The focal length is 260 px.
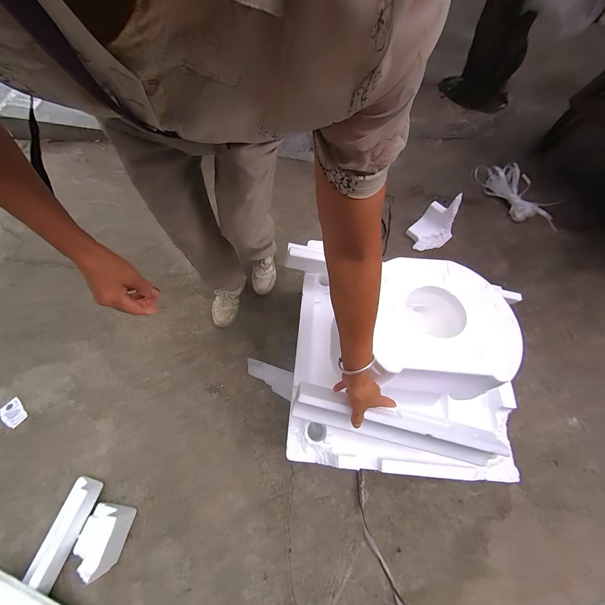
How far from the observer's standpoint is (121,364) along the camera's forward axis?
0.898m

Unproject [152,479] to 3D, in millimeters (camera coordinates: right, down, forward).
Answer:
(-436, 512, 759)

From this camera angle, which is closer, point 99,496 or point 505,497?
point 99,496

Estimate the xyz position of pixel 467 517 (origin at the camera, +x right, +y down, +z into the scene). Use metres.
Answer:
(0.482, 0.628, 0.765)

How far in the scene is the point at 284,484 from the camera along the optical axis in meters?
0.779

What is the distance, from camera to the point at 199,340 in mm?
965

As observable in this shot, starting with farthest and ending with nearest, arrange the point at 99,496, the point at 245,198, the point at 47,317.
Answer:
the point at 47,317 > the point at 99,496 > the point at 245,198

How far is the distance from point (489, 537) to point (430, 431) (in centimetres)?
57.4

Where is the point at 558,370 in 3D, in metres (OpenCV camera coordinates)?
(0.917, 0.245, 0.941)

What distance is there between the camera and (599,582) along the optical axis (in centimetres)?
72.1

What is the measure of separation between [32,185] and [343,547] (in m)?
1.013

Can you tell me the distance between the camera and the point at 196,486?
29.78 inches

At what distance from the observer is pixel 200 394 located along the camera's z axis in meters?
0.880

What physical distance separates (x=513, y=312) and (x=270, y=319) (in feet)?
2.451

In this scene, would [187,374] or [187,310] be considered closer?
[187,374]

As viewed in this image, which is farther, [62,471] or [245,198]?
[62,471]

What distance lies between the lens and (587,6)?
1093 mm

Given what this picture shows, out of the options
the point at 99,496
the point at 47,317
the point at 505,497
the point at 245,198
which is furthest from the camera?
the point at 47,317

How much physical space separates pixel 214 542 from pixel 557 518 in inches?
39.73

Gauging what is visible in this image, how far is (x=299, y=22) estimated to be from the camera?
14.7 cm

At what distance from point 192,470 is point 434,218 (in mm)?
1267

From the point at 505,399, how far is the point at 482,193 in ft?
3.340

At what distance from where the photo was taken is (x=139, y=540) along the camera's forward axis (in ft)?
2.283
